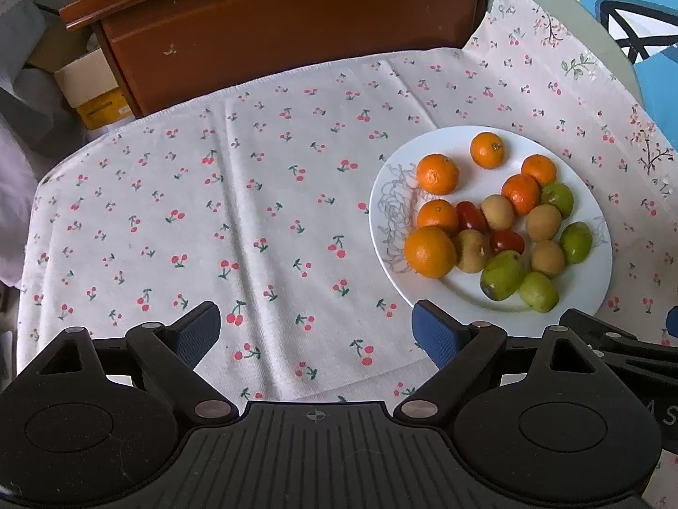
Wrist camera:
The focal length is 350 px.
How far is the cherry-print cloth near column 234, row 198 from me, looking through this camera? I need it in cm. Leave out the unit.
29.2
7 cm of clearance, enough for the orange near column 428, row 249?
yes
From this vantage point, how far off is the orange near column 428, row 249? I need it in cm. Leave out the unit.
20.8
